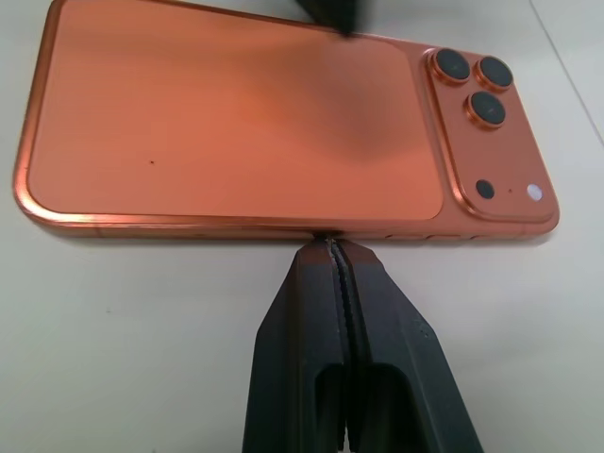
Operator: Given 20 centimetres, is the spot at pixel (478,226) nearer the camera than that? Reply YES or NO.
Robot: YES
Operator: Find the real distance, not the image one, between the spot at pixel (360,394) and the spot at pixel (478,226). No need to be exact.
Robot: 8 centimetres
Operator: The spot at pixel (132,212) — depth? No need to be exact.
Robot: 8 centimetres
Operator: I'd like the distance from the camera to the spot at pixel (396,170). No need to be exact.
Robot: 11 centimetres
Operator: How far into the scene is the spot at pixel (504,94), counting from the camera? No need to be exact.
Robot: 13 centimetres
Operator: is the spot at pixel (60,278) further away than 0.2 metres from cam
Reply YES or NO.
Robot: NO
